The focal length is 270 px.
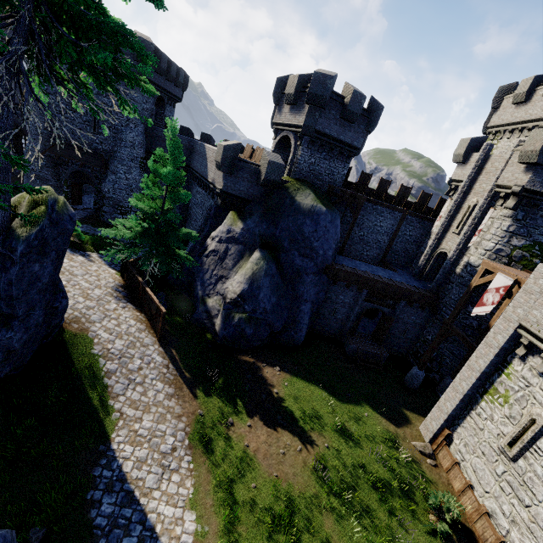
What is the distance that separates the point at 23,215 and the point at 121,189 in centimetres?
2838

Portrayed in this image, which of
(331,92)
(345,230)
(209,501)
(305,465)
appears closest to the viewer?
(209,501)

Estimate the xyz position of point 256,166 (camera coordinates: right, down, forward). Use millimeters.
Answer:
(-1054, -7441, 19281)

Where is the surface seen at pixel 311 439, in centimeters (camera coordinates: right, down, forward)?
(196, 818, 1319)

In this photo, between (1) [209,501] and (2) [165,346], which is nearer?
(1) [209,501]

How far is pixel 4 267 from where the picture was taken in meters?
6.70

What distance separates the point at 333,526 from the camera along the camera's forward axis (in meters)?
10.3

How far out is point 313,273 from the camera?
19516mm

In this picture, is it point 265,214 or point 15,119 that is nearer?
point 265,214

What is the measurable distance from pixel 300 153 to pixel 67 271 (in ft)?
56.0

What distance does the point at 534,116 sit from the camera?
21.6 metres

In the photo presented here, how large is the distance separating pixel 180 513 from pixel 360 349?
15.0m

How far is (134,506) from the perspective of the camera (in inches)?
360

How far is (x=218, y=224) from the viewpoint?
21297 mm

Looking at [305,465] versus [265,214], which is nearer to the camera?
[305,465]

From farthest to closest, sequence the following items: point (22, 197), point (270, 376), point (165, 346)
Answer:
1. point (270, 376)
2. point (165, 346)
3. point (22, 197)

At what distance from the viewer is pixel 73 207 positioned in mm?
29766

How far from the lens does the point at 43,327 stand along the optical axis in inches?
376

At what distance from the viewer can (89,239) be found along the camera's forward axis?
1997cm

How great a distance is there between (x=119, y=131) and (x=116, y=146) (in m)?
1.39

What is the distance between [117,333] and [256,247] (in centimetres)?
969

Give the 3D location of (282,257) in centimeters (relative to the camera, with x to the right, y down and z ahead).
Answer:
(80, -98, 1895)

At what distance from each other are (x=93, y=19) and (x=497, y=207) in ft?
73.7
